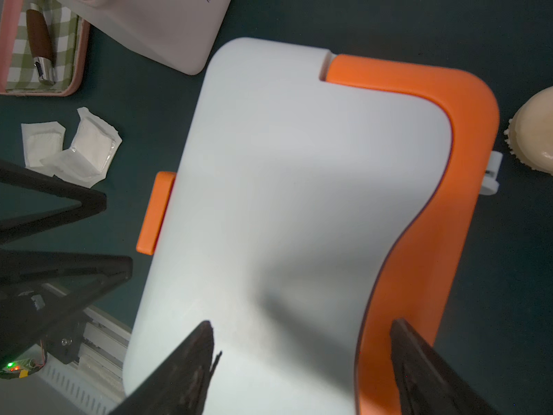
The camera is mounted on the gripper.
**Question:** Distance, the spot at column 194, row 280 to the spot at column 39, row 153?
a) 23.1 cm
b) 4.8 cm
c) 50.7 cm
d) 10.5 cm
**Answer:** c

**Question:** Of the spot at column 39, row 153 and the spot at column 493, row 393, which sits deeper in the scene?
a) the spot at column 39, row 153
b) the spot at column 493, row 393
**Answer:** a

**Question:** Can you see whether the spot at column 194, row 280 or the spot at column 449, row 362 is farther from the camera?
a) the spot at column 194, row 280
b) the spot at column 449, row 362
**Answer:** b

